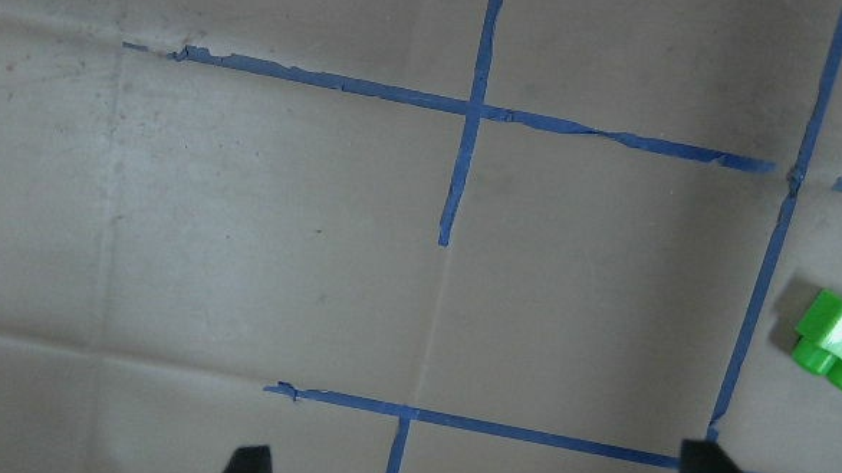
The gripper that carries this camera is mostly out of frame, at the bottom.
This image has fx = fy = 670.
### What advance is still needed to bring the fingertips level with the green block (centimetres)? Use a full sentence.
Ignoring sideways offset, the green block is ahead of the fingertips along the approach axis by 30.9 centimetres.

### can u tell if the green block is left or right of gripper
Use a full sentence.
From the hand's current position, the green block is to the right.

